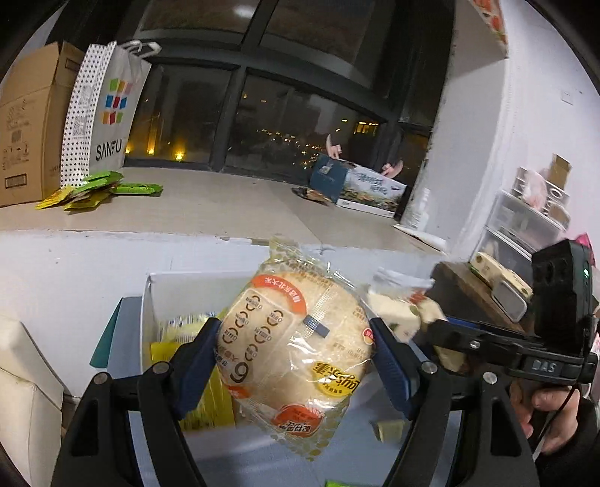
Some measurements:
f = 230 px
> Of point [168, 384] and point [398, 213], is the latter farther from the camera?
yes
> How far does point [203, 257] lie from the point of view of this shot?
36.3 centimeters
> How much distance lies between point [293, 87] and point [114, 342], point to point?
95.4 centimeters
